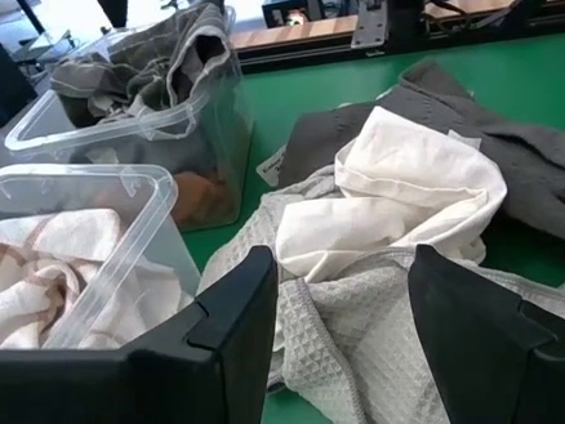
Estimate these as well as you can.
Q1. How much space is there between your fingertips and the white towel at (5, 273)?
A1. ~274 mm

